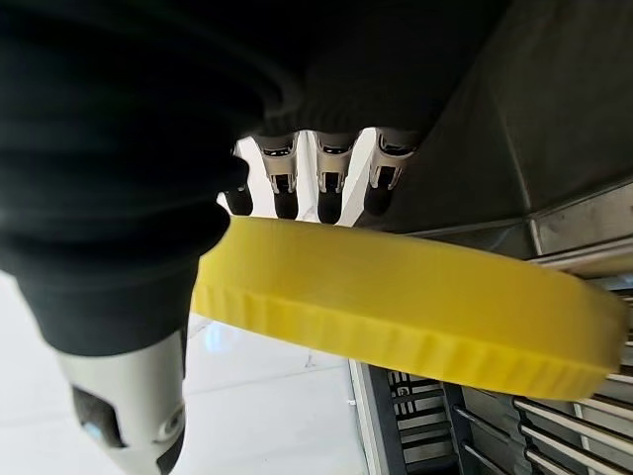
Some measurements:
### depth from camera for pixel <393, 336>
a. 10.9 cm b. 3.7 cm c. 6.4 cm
a

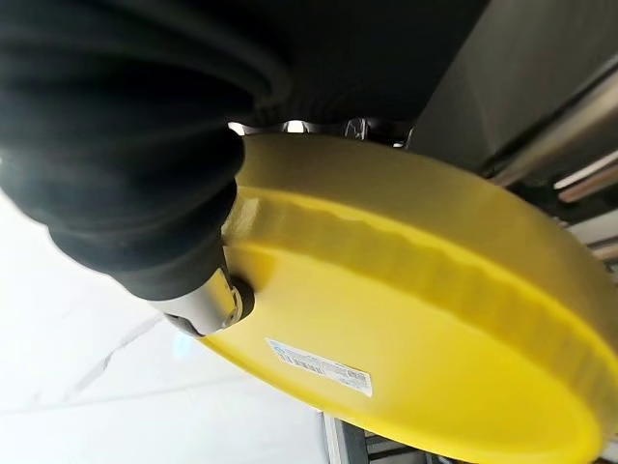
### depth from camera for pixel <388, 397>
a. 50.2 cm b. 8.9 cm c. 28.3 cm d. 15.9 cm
d

